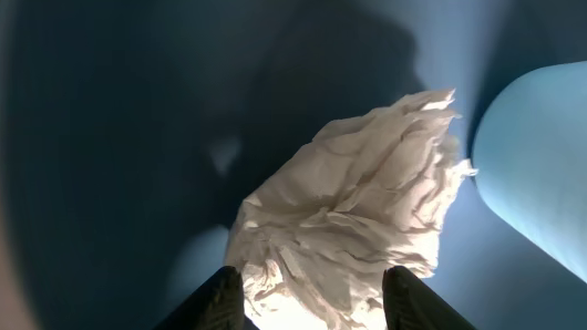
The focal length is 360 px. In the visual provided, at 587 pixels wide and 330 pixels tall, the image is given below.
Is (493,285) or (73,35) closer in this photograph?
(73,35)

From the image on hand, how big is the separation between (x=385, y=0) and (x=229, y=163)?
2.68 inches

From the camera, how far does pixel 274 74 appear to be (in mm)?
105

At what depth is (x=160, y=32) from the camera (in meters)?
0.096

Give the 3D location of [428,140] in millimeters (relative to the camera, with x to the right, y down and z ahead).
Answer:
(37, -7, 98)

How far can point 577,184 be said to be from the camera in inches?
3.21

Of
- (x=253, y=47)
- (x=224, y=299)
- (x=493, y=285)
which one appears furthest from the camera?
(x=493, y=285)

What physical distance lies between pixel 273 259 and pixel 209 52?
2.33 inches

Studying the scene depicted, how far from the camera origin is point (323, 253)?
0.318 ft

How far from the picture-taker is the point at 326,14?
0.104 m

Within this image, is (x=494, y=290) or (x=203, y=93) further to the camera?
(x=494, y=290)

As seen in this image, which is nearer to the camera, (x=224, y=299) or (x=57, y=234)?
(x=224, y=299)

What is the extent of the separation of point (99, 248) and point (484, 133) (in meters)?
0.128

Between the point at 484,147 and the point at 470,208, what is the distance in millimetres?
25

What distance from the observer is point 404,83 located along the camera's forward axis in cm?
11.5

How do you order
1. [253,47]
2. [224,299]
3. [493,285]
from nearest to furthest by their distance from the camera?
[224,299] → [253,47] → [493,285]

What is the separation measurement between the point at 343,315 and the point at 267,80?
0.069m

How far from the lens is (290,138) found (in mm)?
111

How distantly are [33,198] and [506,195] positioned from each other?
0.459 feet

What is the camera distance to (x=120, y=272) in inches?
4.36

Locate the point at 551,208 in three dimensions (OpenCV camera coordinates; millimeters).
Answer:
(68, 12, 92)

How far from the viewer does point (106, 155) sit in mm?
101

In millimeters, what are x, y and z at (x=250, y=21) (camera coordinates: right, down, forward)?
(-12, -40, 100)
